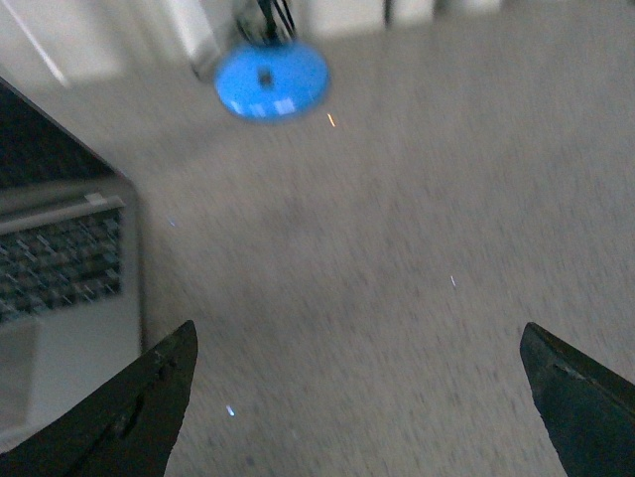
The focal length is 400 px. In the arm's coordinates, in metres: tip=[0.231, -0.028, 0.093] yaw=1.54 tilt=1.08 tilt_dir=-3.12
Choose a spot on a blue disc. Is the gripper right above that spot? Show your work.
Blue disc: pixel (265, 83)
Going straight down, the gripper lands at: (352, 433)
Error right in the image ≈ -0.085 m
Error up in the image ≈ 0.350 m
Image right, in the arm's axes = (cos(yaw), sin(yaw)) = (cos(1.54), sin(1.54)) = (0.031, 1.000)
Image up, in the arm's axes = (-sin(yaw), cos(yaw)) = (-1.000, 0.031)
Move = error right × image right + error up × image up = -0.085 × (0.031, 1.000) + 0.350 × (-1.000, 0.031) = (-0.353, -0.074) m
New position = tip + move = (0.231, -0.028) + (-0.353, -0.074) = (-0.122, -0.102) m
Length of the move = √((-0.353)² + (-0.074)²) = 0.361 m
Lined up (within 0.02 m)? 0.361 ≥ 0.02, so no
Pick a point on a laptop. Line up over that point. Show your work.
Laptop: pixel (69, 236)
Going straight down, the gripper lands at: (352, 433)
Error right in the image ≈ -0.259 m
Error up in the image ≈ 0.164 m
Image right, in the arm's axes = (cos(yaw), sin(yaw)) = (cos(1.54), sin(1.54)) = (0.031, 1.000)
Image up, in the arm's axes = (-sin(yaw), cos(yaw)) = (-1.000, 0.031)
Move = error right × image right + error up × image up = -0.259 × (0.031, 1.000) + 0.164 × (-1.000, 0.031) = (-0.172, -0.254) m
New position = tip + move = (0.231, -0.028) + (-0.172, -0.254) = (0.059, -0.282) m
Length of the move = √((-0.172)² + (-0.254)²) = 0.307 m
Lined up before moving (within 0.02 m)? 0.307 ≥ 0.02, so no
